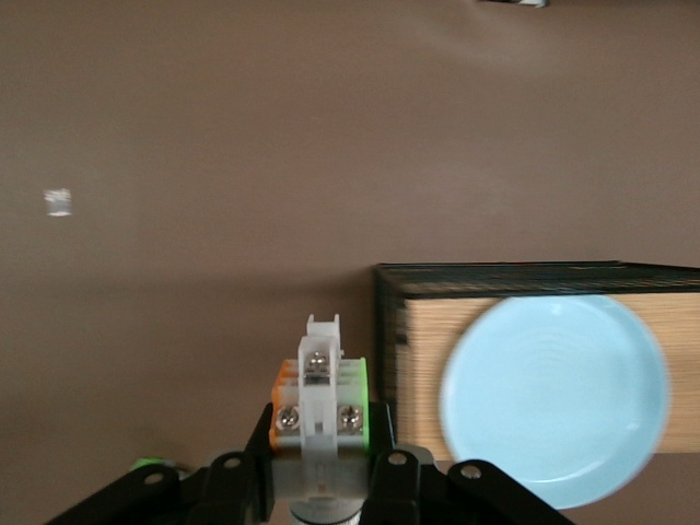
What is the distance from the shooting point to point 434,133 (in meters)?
0.492

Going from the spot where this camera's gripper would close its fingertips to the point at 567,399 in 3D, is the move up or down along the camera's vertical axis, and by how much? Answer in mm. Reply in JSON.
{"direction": "down", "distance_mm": 49}

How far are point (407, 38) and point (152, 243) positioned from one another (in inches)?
14.90

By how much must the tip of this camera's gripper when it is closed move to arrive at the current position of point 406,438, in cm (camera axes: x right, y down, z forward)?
(5.5, 8.2, 19.2)

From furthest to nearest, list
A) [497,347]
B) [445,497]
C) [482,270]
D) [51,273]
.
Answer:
[51,273] > [482,270] > [497,347] > [445,497]

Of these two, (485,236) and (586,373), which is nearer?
(586,373)

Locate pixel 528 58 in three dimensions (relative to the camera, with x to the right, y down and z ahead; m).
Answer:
(0.204, -0.242, 0.488)

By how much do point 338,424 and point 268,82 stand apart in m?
0.448

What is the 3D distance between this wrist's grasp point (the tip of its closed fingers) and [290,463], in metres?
0.038

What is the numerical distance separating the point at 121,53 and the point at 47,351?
0.360 metres

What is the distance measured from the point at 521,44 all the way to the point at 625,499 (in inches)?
22.92

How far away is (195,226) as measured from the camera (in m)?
0.495

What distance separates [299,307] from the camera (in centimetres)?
50.7

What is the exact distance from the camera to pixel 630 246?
511mm

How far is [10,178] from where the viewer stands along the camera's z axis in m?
0.485

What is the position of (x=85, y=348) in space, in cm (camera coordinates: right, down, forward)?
(-32.1, 9.7, 50.4)

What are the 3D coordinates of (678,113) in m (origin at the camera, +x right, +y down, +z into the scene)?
(0.386, -0.183, 0.499)

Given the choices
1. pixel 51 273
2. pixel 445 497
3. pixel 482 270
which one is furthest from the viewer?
pixel 51 273

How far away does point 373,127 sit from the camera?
490 millimetres

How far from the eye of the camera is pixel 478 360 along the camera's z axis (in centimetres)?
34.3

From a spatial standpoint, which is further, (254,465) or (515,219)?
(515,219)

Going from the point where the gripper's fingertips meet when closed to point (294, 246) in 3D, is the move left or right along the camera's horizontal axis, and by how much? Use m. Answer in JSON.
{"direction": "left", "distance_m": 0.059}

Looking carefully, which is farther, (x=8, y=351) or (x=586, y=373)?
(x=8, y=351)

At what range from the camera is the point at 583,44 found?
488mm

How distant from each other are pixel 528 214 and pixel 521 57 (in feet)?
0.598

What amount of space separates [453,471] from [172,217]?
18.29 inches

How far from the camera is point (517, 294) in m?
0.335
